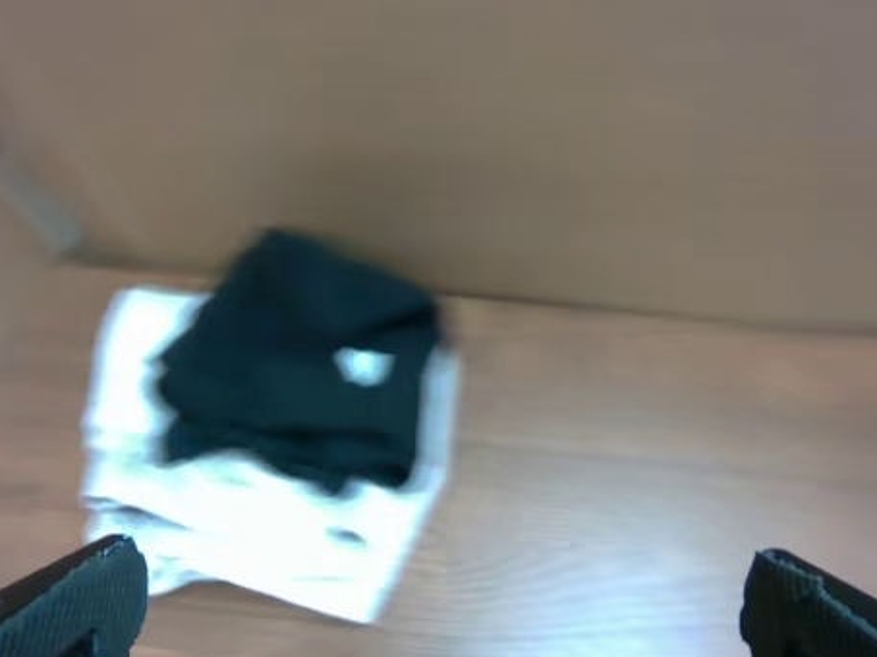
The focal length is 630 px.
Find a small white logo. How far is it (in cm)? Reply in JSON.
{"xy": [362, 364], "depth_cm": 48.0}
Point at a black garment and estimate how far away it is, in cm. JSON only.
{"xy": [255, 387], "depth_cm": 45.0}
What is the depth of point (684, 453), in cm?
59.0
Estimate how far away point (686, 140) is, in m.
0.452
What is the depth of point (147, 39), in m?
0.442
